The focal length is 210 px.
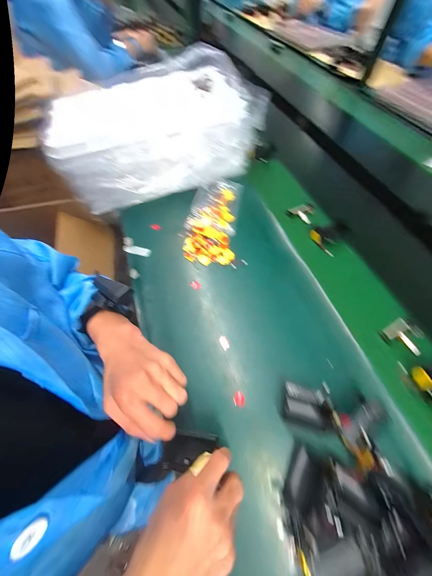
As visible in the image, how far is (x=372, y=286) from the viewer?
1.414 feet

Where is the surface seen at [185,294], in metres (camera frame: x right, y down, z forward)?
(-0.069, 0.015, 0.462)

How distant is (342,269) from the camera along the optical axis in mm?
465

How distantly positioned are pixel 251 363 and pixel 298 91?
3.781 ft

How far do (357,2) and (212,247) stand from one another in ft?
5.933

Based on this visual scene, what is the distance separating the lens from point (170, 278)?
467 mm

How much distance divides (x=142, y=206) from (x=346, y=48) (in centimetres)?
136.2

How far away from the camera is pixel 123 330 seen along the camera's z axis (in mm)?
292

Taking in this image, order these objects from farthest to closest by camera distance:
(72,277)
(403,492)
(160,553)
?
(72,277)
(403,492)
(160,553)

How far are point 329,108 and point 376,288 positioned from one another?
798 millimetres

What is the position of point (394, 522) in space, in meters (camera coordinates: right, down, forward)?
(0.198, 0.261, 0.228)

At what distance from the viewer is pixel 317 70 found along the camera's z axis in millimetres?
979

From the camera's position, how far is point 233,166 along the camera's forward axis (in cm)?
55.1

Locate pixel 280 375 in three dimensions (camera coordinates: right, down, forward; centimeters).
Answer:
(12.8, 17.5, 40.9)

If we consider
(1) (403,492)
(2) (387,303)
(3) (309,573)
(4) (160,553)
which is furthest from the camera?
(2) (387,303)

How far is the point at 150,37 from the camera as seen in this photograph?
1163 mm

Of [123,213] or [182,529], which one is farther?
[123,213]

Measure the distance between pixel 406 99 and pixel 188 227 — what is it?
95.8 centimetres

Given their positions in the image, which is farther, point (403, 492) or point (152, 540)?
point (403, 492)

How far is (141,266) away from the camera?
1.531 feet

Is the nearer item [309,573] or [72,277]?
[309,573]

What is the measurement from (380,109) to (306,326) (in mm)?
911

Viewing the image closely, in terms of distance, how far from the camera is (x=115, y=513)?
0.273m
